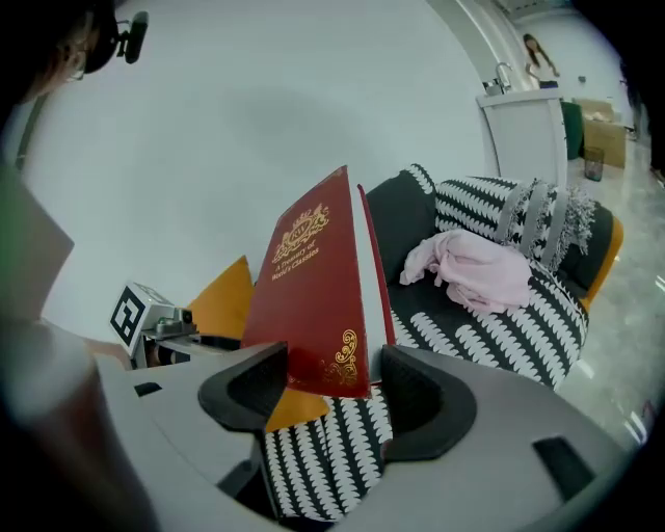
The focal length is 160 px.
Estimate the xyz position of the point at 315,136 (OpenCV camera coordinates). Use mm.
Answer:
(-54, -410, 412)

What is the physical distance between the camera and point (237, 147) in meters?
0.367

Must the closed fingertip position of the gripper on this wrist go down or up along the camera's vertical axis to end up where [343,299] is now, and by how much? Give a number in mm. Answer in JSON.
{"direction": "up", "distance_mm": 29}

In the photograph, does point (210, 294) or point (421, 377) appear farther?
point (210, 294)

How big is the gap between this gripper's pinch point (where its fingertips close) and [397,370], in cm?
5.3

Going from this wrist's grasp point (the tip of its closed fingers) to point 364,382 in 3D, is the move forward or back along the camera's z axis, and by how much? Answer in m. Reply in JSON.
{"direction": "back", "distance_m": 0.020}

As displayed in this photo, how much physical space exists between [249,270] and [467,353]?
2.052ft

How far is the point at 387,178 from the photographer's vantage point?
1.663 ft

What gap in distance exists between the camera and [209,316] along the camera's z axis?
36.8 centimetres

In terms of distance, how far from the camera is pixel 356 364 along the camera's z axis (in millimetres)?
96

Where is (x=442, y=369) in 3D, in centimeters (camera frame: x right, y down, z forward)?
(5.5, 5.1, 6.2)

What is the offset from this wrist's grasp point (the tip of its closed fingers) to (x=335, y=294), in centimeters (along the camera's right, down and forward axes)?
(0.9, -3.2, 1.4)

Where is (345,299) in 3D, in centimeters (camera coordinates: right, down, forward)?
(0.9, 2.4, 11.6)

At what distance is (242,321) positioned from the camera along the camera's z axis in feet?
1.194

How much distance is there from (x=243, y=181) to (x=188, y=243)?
10.80 inches

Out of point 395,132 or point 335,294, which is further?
point 395,132

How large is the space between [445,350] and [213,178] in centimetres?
75.9

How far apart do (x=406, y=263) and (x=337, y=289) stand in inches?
16.56

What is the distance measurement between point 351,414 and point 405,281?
0.386 metres

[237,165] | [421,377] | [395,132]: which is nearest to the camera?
[421,377]

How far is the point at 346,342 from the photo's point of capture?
0.104 meters

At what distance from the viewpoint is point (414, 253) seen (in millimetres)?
467

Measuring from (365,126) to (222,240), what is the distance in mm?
609

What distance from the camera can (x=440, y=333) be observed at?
308 millimetres

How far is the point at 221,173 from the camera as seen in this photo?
1.248ft

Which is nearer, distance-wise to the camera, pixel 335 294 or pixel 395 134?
pixel 335 294

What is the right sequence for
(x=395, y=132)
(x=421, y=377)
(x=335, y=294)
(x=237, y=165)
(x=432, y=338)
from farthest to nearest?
(x=395, y=132) → (x=237, y=165) → (x=432, y=338) → (x=335, y=294) → (x=421, y=377)
